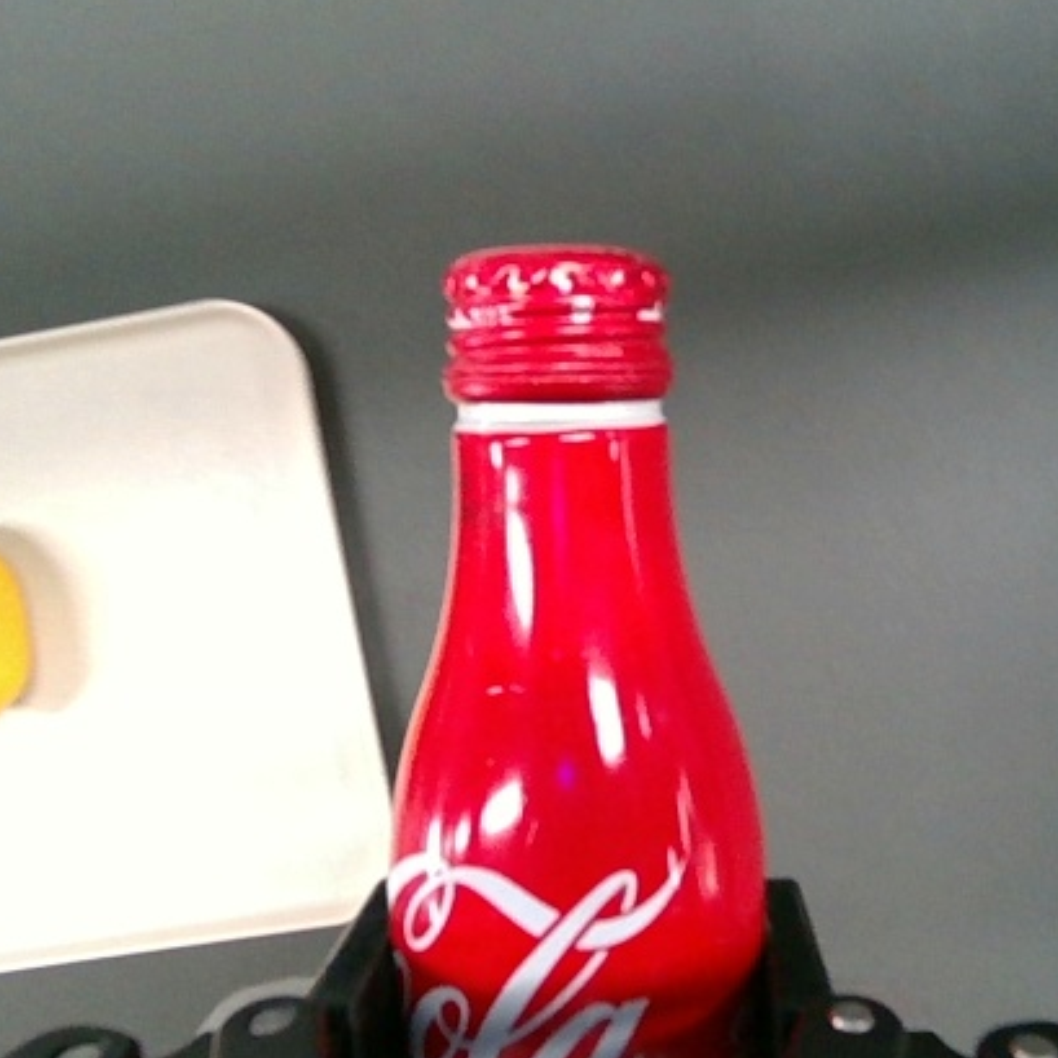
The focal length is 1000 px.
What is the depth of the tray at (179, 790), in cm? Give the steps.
Physical size: about 26.8 cm
Edge pixels: (13, 340), (102, 954)
Size in the image = sqrt((102 - 13)^2 + (954 - 340)^2) = 620 px
Depth = focal length * physical size / size in the image = 1000 * 26.8 / 620 = 43.2 cm
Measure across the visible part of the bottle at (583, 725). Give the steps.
Physical size: about 4.0 cm
Edge pixels: (412, 725), (735, 725)
Size in the image = 735 - 412 = 323 px
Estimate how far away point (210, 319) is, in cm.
41.1
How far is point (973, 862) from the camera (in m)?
0.427
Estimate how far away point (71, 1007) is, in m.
0.441
